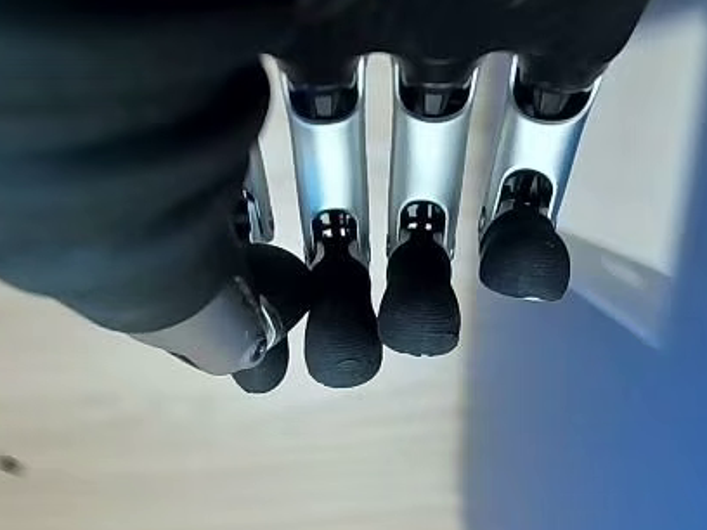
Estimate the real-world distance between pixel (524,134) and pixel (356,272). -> About 4.8 cm, straight-line.
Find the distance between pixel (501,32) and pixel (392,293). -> About 5.3 cm apart.
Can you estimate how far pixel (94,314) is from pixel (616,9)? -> The distance is about 7.4 cm.
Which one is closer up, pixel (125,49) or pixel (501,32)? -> Should be pixel (125,49).
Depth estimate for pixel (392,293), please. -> Maybe 11.6 cm.
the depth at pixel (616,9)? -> Depth: 7.3 cm.
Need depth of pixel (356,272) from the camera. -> Roughly 12.4 cm from the viewpoint.
